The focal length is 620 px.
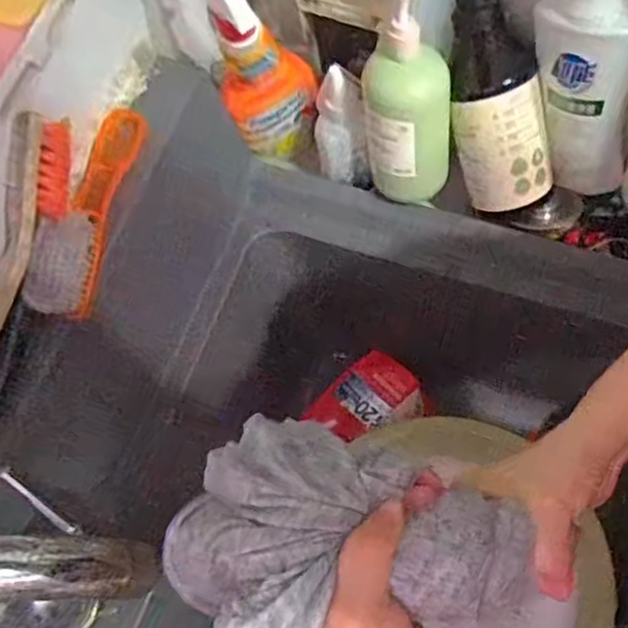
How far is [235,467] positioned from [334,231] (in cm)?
40.2

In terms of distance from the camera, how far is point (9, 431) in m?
0.538

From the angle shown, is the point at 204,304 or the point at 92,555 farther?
the point at 204,304

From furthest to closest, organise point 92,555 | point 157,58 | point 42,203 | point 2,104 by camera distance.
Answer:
point 157,58, point 42,203, point 2,104, point 92,555

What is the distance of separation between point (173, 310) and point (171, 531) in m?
0.327

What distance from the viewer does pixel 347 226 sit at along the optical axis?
67.4 centimetres

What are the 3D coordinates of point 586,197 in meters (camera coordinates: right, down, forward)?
(0.300, -0.124, 0.671)

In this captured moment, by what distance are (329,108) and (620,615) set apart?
1.868 feet

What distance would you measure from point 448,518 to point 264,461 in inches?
3.84

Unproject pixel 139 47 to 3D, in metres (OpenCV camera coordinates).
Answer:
(-0.142, -0.223, 0.636)

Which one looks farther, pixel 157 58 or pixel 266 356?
pixel 266 356

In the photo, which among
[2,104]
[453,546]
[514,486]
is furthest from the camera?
[2,104]

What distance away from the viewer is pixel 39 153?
20.34 inches

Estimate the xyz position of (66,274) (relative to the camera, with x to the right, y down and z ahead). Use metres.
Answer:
(-0.180, -0.023, 0.526)

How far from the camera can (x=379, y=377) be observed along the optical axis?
0.787 metres

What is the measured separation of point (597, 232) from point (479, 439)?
24.9 centimetres

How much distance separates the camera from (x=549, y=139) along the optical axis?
2.020 ft

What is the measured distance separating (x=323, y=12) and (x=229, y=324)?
0.317 m

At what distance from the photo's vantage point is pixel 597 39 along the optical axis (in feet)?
1.689

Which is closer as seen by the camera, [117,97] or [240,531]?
[240,531]

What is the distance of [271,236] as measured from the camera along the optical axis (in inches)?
27.75

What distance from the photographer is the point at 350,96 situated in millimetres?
635

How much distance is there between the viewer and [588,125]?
588 millimetres
